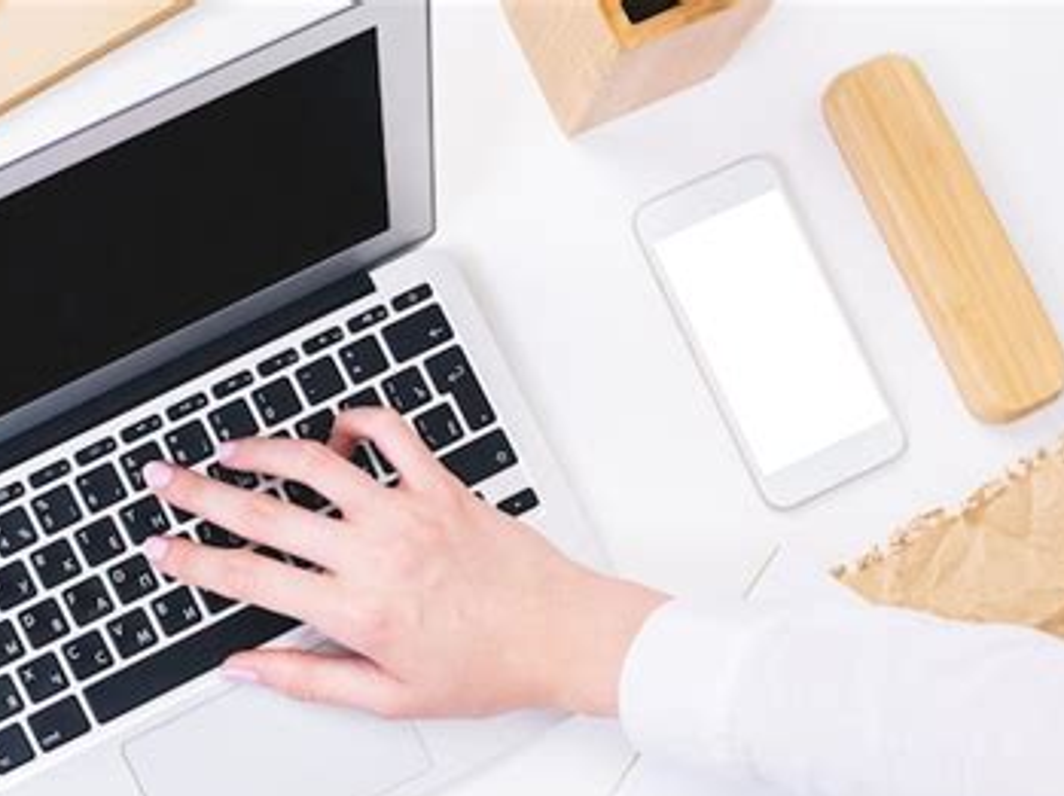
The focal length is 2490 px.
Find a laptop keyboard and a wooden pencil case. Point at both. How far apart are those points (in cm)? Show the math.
Laptop keyboard: at (80, 577), depth ~ 95.3 cm
Wooden pencil case: at (946, 239), depth ~ 101.8 cm
Offset in the image plane ~ 37.2 cm
Depth offset = 101.8 - 95.3 = 6.5 cm
Distance = sqrt(offset in the image plane**2 + depth offset**2) = sqrt(37.2**2 + 6.5**2) = 37.8 cm
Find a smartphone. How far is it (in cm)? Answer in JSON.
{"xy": [769, 333], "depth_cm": 101.8}
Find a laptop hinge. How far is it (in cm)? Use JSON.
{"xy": [99, 407], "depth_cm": 96.5}
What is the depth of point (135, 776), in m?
0.967
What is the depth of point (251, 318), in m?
0.972
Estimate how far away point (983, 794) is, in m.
0.885
